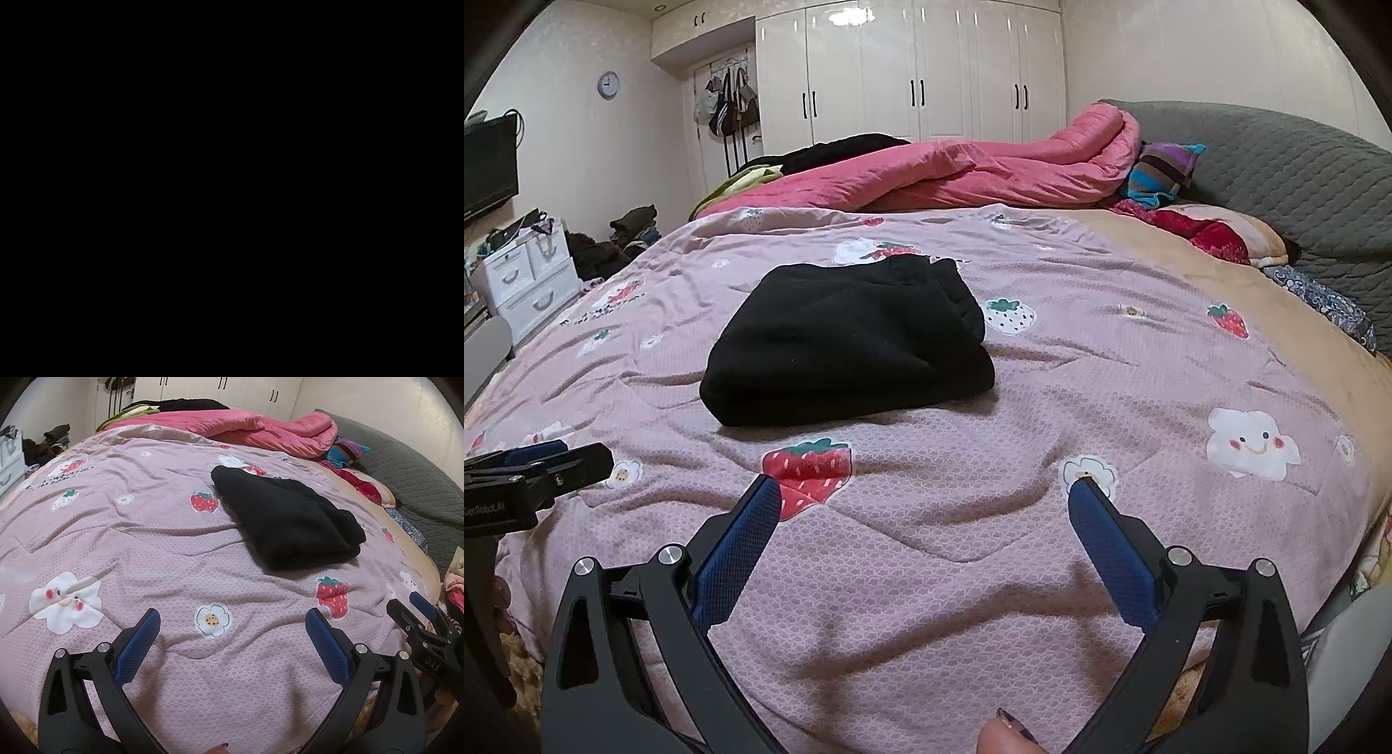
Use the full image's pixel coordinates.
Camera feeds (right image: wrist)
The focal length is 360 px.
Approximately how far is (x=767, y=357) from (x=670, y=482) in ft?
0.352

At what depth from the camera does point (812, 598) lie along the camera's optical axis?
5.02 inches

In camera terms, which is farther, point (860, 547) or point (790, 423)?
point (790, 423)

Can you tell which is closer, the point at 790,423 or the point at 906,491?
the point at 906,491

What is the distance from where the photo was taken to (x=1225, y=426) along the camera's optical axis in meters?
0.179

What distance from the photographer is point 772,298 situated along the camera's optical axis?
0.262 metres

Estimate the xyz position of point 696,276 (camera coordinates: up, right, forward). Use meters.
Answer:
(0.181, -0.398, 0.504)

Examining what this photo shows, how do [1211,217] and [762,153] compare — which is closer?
[1211,217]

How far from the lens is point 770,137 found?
2.047m

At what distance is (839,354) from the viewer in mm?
216

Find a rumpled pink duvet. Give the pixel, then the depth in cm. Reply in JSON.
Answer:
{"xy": [975, 169], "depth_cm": 98.1}

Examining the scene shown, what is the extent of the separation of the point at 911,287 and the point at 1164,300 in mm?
334

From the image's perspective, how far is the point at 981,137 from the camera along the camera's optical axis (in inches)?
88.66

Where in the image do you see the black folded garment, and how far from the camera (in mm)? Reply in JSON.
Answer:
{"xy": [847, 343], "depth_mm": 219}

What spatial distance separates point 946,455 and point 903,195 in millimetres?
942

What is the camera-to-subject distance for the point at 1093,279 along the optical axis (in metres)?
0.406

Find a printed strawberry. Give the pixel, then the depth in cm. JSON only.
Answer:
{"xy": [809, 467], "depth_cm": 18.3}

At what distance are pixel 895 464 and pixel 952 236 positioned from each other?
0.515 m

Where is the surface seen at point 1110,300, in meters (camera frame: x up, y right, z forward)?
(0.094, 0.216, 0.367)

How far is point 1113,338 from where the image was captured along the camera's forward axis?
0.992ft
